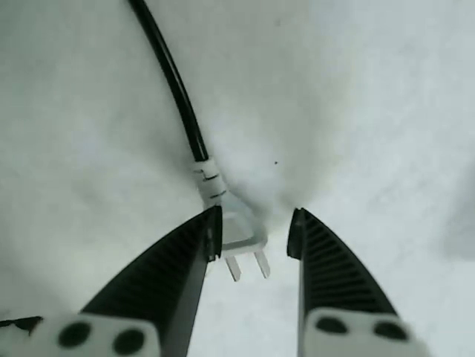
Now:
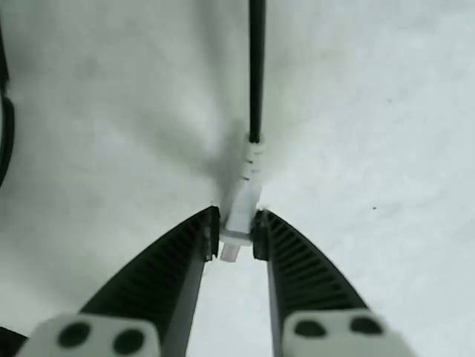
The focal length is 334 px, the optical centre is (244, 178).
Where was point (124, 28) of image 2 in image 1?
out of view
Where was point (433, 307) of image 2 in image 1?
hidden
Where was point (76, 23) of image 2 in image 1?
out of view
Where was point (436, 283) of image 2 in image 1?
hidden
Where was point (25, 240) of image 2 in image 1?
out of view
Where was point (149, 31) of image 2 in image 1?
out of view
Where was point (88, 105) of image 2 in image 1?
out of view
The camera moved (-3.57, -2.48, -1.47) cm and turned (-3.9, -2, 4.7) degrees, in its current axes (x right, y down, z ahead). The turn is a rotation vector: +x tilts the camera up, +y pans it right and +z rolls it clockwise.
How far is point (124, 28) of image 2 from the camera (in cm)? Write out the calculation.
Same point in image 1: out of view, so can't triangulate
Estimated depth: about 10.1 cm
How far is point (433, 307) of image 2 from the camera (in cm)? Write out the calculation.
Same point in image 1: hidden, so can't triangulate
Estimated depth: about 16.3 cm
